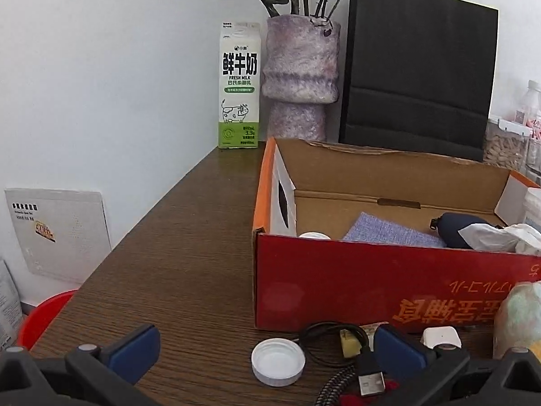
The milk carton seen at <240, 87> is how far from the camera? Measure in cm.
From where the picture was taken, the milk carton seen at <240, 87> is about 53.1 cm away.
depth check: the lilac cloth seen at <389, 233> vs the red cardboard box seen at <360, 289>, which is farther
Between the lilac cloth seen at <389, 233> and the red cardboard box seen at <360, 289>, the object deeper in the scene is the lilac cloth.
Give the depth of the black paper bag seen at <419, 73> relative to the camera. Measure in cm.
Looking through the camera, the black paper bag seen at <419, 73> is about 46.0 cm away.
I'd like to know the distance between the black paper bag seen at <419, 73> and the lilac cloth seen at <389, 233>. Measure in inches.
The vector from the black paper bag seen at <419, 73> to the lilac cloth seen at <389, 233> has a length of 13.0 in.
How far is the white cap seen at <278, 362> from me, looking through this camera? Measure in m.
The white cap seen at <278, 362> lies at roughly 0.177 m from the camera.
